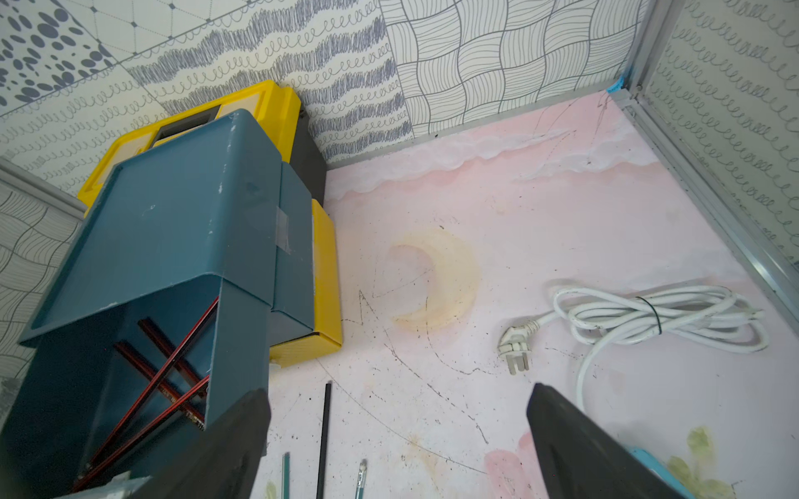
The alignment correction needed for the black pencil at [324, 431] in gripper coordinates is 9 cm to the left and 25 cm down.
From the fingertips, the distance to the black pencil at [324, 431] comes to 30 cm.
